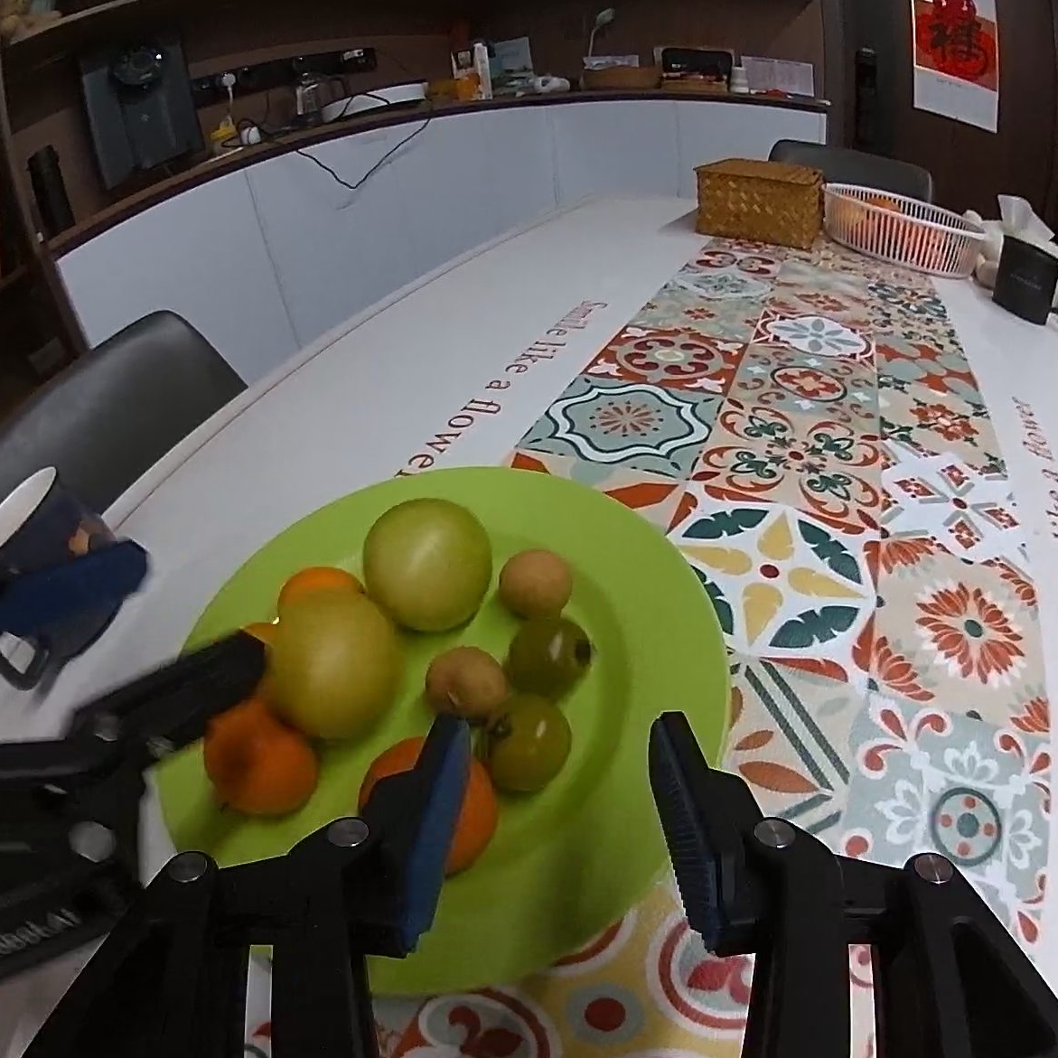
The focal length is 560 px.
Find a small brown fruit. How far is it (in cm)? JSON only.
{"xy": [533, 577], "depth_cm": 20.3}
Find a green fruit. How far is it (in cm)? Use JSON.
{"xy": [427, 553], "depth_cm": 19.1}
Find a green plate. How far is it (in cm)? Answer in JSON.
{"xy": [574, 855], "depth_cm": 14.5}
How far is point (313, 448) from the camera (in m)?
0.335
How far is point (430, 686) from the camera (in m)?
0.176
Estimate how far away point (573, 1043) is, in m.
0.118
